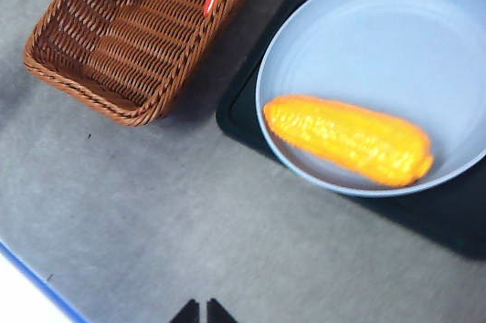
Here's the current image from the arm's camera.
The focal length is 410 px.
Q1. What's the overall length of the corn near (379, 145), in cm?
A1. 13.3 cm.

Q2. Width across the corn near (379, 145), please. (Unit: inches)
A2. 1.8 in.

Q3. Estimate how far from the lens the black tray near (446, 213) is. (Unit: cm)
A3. 31.1 cm.

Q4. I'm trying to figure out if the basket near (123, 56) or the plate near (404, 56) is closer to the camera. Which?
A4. The plate.

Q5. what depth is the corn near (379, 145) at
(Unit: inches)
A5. 11.9 in.

